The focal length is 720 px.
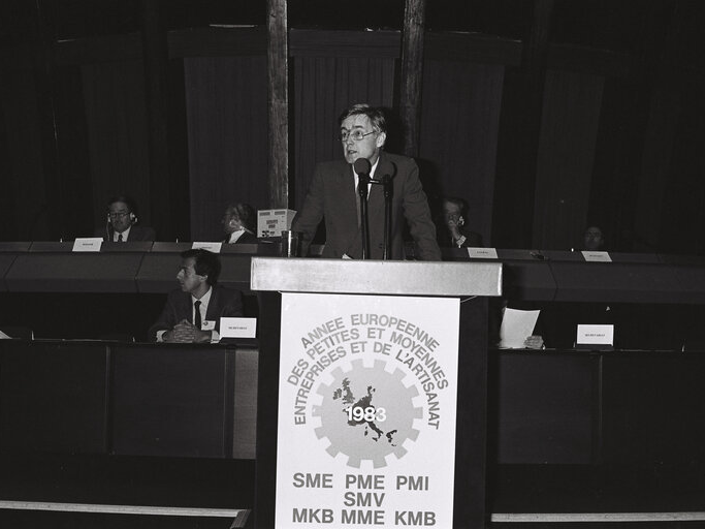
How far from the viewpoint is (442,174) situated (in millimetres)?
8258

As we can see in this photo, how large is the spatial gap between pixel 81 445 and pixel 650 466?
2493 mm

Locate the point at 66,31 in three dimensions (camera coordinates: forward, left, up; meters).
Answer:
(8.18, 3.24, 2.64)

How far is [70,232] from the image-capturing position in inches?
327

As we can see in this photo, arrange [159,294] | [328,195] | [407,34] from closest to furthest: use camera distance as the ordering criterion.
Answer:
[328,195] → [159,294] → [407,34]

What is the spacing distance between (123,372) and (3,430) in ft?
1.84

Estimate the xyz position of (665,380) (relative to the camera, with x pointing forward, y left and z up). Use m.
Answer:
(3.17, -1.39, -0.52)

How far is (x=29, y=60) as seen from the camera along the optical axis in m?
8.08

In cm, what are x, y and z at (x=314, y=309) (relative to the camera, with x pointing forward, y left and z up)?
(156, 8, -10)

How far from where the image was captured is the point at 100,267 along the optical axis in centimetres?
552

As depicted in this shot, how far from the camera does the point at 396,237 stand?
2804mm

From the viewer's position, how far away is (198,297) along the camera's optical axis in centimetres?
435

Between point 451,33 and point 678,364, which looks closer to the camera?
point 678,364

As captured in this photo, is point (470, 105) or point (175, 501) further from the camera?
point (470, 105)

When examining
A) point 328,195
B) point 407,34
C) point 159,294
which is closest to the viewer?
point 328,195

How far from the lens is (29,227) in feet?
27.8

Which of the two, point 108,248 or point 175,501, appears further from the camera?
point 108,248

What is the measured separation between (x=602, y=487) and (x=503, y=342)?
82 cm

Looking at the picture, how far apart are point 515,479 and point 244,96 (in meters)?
5.85

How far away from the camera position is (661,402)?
10.3ft

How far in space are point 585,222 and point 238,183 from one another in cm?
404

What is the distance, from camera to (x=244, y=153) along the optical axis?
8.15 metres

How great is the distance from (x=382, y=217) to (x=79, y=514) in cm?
158
